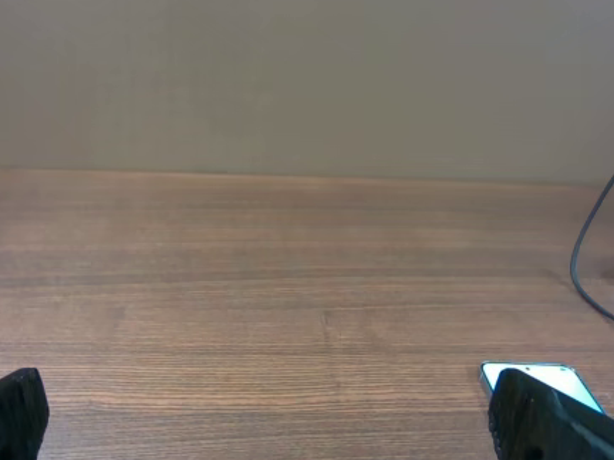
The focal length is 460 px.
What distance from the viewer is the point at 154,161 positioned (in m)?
0.614

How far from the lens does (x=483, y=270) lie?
0.475m

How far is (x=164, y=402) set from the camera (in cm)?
29.6

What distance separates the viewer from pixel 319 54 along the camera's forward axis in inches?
22.45

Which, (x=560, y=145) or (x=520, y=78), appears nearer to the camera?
(x=520, y=78)

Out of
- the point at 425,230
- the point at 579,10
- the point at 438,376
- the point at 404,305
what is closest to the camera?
the point at 438,376

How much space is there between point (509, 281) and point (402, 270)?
103mm

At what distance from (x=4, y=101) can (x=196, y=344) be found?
1.436 feet

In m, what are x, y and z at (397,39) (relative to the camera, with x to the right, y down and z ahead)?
(0.110, -0.235, 0.573)

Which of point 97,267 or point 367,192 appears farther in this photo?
point 367,192

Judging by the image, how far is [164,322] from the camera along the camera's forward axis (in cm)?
36.2

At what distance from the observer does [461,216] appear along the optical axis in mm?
578

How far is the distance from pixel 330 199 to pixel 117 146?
292 millimetres

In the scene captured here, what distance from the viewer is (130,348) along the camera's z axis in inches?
13.14

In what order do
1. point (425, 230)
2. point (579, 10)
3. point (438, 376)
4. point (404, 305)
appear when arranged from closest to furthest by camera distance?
point (438, 376) < point (404, 305) < point (425, 230) < point (579, 10)

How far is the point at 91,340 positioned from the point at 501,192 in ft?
1.810

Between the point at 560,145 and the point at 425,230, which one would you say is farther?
the point at 560,145

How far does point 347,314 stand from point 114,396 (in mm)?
193

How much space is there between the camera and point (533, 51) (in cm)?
60.2

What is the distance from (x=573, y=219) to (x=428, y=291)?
0.932 ft

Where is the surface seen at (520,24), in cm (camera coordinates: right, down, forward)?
(26.1, -25.2, 58.2)

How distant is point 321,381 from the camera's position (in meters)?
0.327

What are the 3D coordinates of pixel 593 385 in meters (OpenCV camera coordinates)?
(0.210, 0.114, 0.351)
